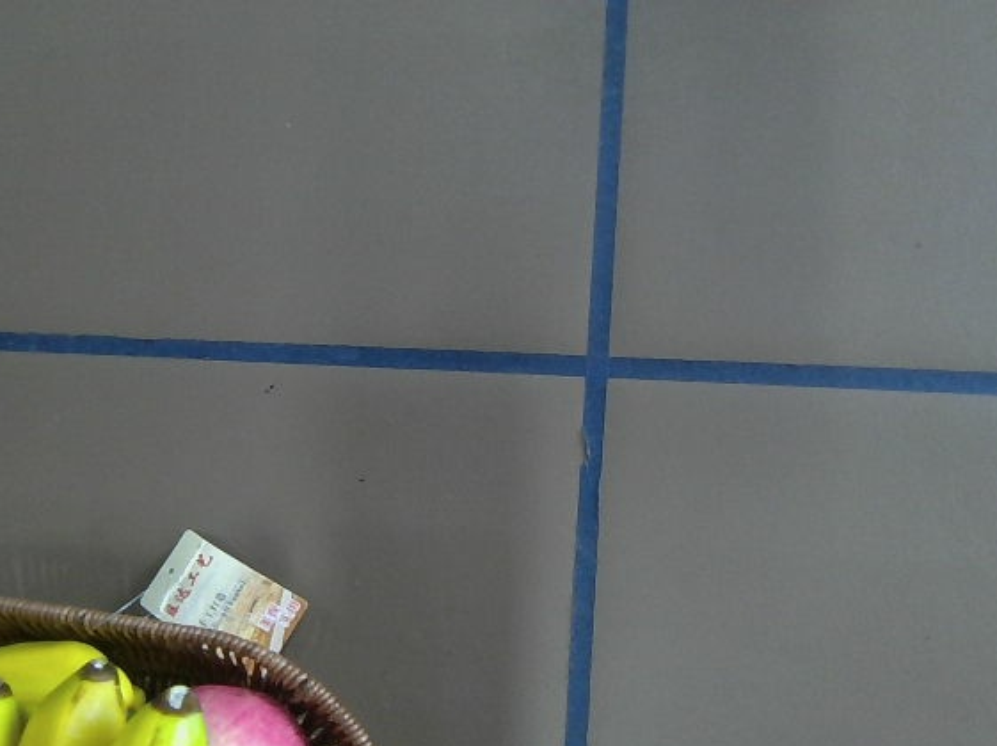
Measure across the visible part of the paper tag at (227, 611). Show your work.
Real span ≈ 7.3 cm
Edge pixels: (159, 569), (283, 645)
Span in the image = sqrt((283 - 159)^2 + (645 - 569)^2) = 145 px
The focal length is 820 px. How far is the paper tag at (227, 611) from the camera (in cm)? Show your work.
Depth = focal length * real span / span in the image = 820 * 7.3 / 145 = 41.3 cm
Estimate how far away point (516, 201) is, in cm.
39.5
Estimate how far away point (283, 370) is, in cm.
40.7
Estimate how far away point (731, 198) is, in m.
0.381
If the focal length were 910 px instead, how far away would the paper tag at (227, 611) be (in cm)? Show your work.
Depth = focal length * real span / span in the image = 910 * 7.3 / 145 = 45.8 cm
